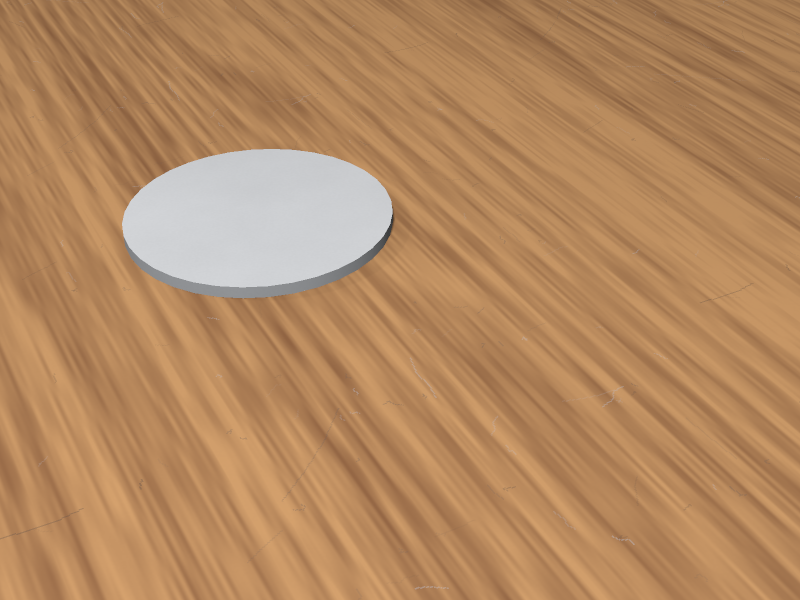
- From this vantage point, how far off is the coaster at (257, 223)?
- Approx. 41.4 centimeters.
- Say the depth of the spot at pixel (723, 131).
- Approx. 47.4 centimeters.
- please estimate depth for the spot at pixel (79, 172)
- Approx. 45.2 centimeters.
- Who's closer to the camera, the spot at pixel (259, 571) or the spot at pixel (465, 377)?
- The spot at pixel (259, 571).
